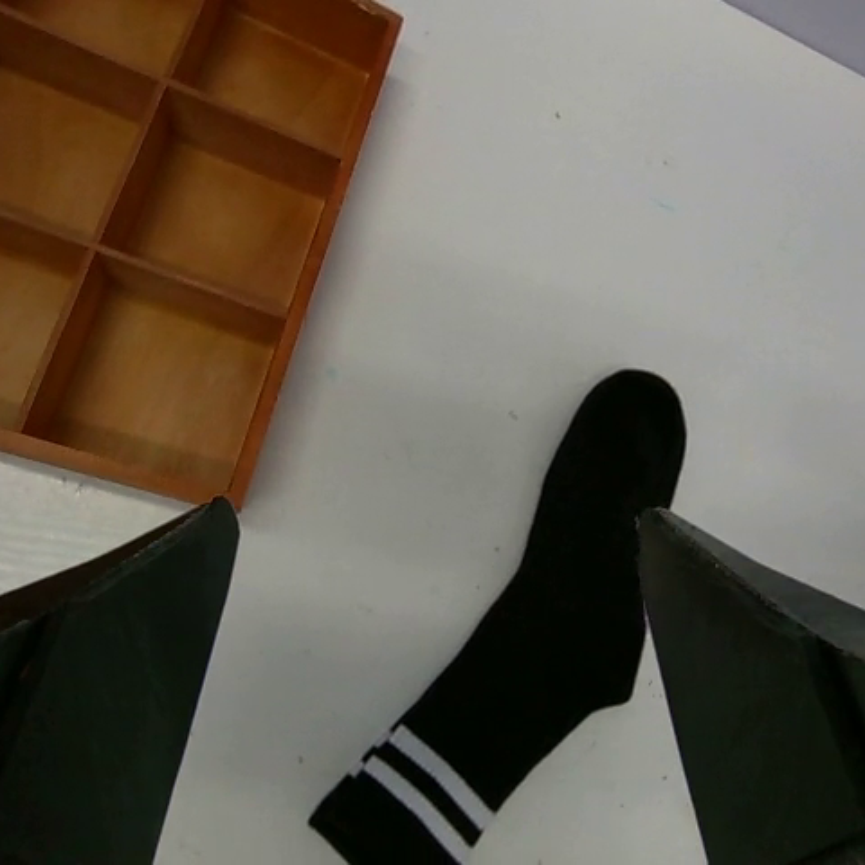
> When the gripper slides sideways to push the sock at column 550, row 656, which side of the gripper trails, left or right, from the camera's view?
left
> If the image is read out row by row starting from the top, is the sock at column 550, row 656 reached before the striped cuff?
yes
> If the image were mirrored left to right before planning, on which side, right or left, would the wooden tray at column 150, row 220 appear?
right
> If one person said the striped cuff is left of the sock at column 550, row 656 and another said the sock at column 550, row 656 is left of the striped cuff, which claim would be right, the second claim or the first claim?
the first claim
